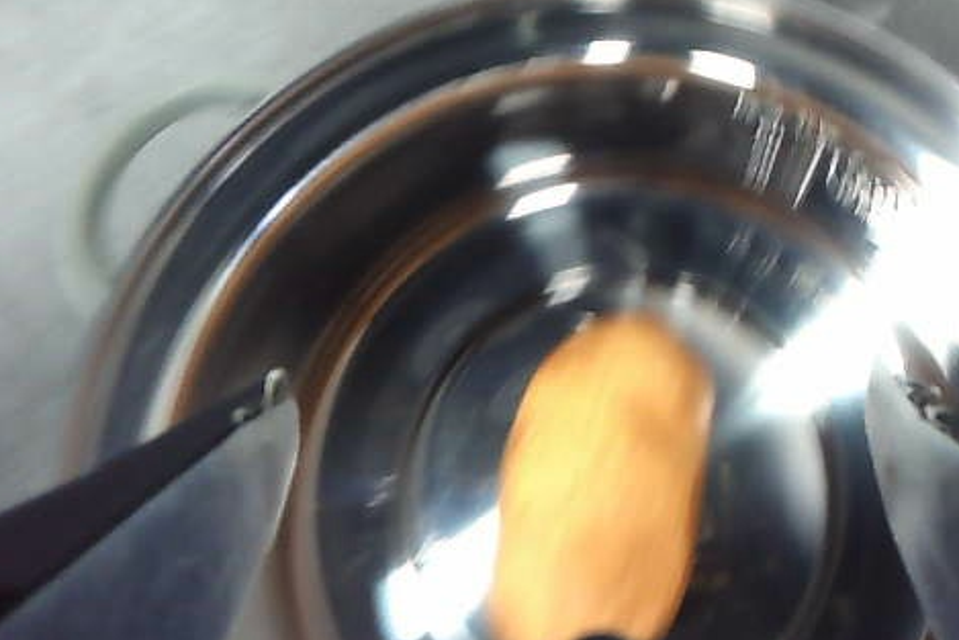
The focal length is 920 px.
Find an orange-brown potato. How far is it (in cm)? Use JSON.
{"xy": [591, 530], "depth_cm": 13.0}
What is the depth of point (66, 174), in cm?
37.0
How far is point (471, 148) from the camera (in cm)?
23.2
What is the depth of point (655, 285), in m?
0.288
